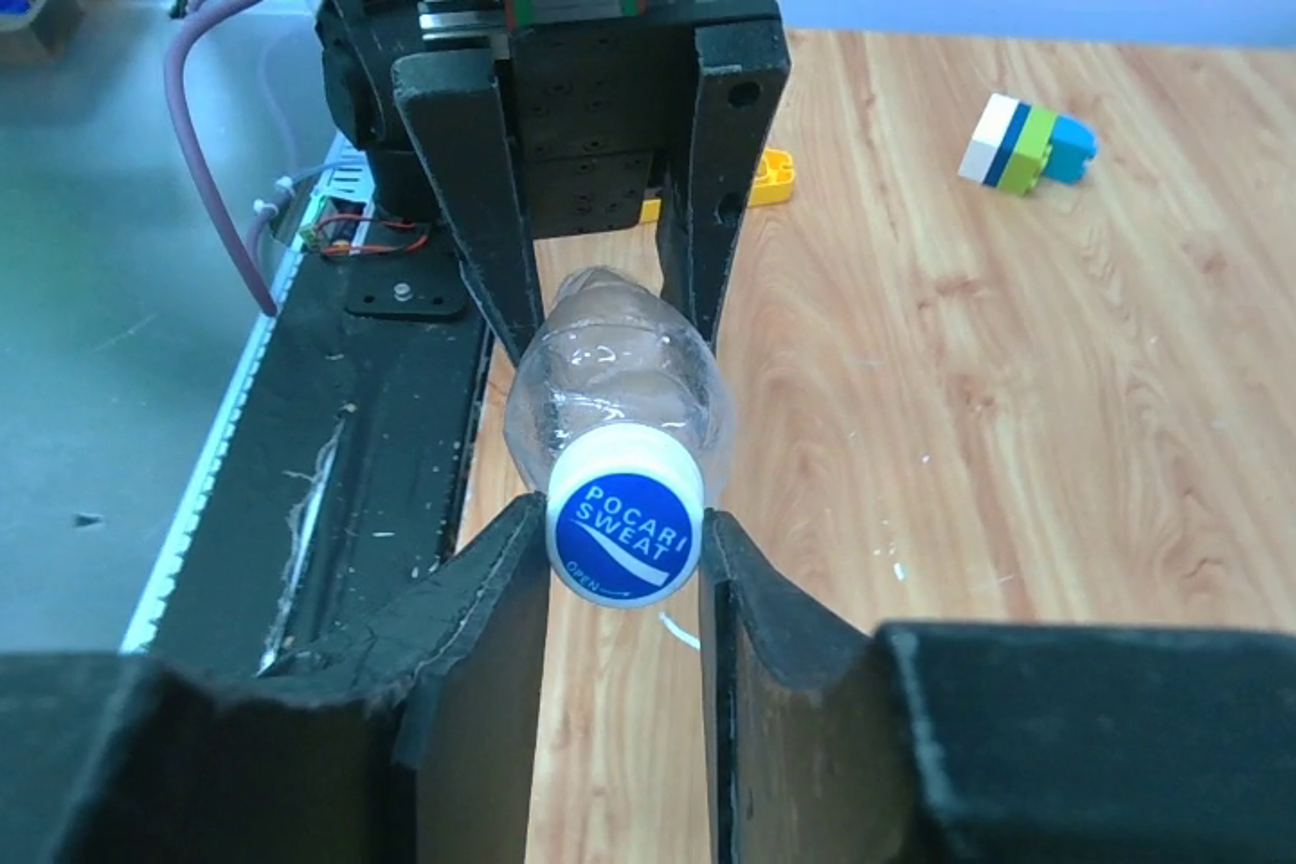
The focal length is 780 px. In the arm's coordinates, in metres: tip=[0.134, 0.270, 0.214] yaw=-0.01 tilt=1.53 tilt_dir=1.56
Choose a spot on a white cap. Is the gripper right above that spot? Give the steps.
White cap: pixel (623, 486)
Where the gripper would land: (625, 521)
Error right in the picture ~ -0.001 m
Error up in the picture ~ -0.004 m
Picture right, in the arm's axes = (cos(yaw), sin(yaw)) = (cos(-0.01), sin(-0.01)) = (1.000, -0.010)
Picture up, in the arm's axes = (-sin(yaw), cos(yaw)) = (0.010, 1.000)
Move = error right * picture right + error up * picture up = -0.001 * (1.000, -0.010) + (-0.004) * (0.010, 1.000) = (-0.001, -0.004) m
Goal = tip + move = (0.134, 0.270) + (-0.001, -0.004) = (0.133, 0.266) m
Distance to move = sqrt((-0.001)**2 + (-0.004)**2) = 0.004 m
Lined up (within 0.02 m)? 0.004 < 0.02, so yes
